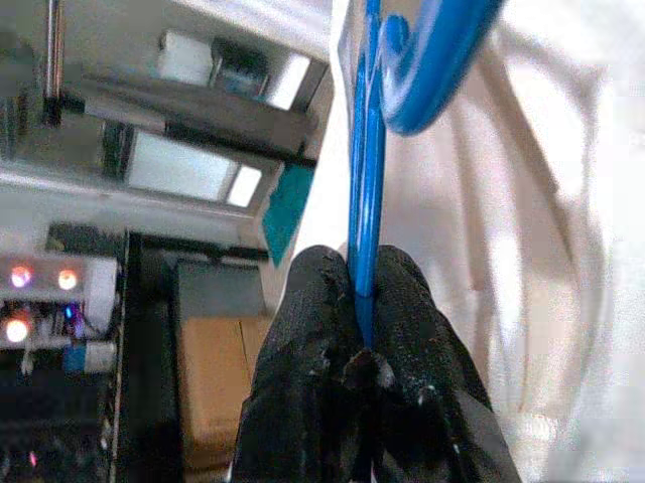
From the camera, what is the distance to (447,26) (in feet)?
0.193

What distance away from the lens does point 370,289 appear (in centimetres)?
7.6

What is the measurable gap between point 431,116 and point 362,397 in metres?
0.046

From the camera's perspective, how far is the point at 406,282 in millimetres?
76

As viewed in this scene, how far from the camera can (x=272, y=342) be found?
0.068 m

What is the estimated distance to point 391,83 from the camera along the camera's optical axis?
2.60 inches

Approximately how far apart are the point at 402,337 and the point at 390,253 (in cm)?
2.5

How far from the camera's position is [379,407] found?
0.062 metres

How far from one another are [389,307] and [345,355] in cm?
1.3

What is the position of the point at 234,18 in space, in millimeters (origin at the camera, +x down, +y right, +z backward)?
(-364, -145, -661)

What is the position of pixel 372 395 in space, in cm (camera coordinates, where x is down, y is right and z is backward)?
(2.4, 0.8, -6.1)

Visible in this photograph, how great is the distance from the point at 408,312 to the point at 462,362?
0.011 meters

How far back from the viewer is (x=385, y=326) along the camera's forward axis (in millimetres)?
68

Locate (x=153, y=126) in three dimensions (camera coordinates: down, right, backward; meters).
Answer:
(-0.203, -0.303, -0.722)

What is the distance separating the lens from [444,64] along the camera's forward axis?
0.062 meters

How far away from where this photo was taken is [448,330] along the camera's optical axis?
0.223 ft
